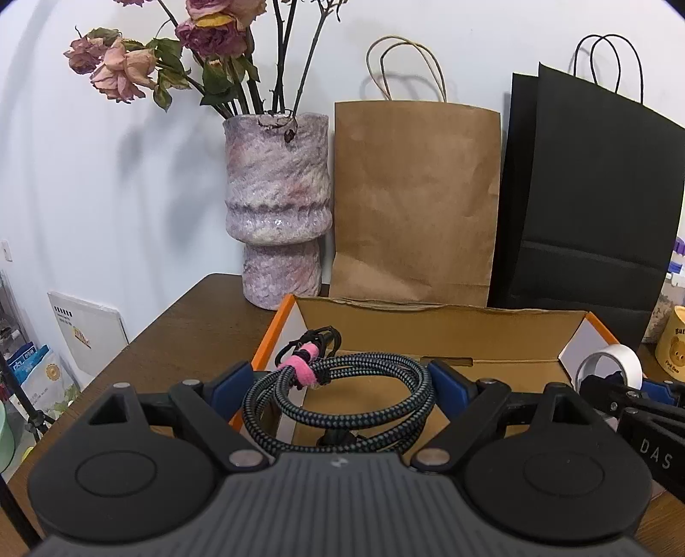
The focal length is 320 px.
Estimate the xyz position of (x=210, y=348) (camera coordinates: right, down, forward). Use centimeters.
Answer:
(-14.7, 7.1, 33.6)

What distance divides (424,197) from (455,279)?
4.22 inches

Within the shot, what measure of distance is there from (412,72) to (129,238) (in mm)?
605

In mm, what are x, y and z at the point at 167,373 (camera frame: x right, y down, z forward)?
(-183, 92, 294)

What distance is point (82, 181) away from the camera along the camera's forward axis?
1.714 feet

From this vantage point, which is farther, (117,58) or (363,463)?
(117,58)

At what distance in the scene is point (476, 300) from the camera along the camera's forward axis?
1.253 feet

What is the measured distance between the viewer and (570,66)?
10.97 inches

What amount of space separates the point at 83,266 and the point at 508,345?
3.030 ft

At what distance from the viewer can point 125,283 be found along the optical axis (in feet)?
2.027

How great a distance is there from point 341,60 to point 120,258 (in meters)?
0.595

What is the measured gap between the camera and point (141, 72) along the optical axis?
0.220 metres

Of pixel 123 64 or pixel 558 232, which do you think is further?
pixel 558 232

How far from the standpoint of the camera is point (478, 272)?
1.217 ft

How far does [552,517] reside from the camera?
1.36 inches

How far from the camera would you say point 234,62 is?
248 mm

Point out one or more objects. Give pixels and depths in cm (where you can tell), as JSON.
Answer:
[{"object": "open cardboard box", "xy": [445, 330], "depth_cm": 30.8}, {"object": "pink strap", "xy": [299, 371], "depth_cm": 15.6}, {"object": "coiled cable", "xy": [338, 399]}]

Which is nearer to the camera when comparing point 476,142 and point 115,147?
point 476,142
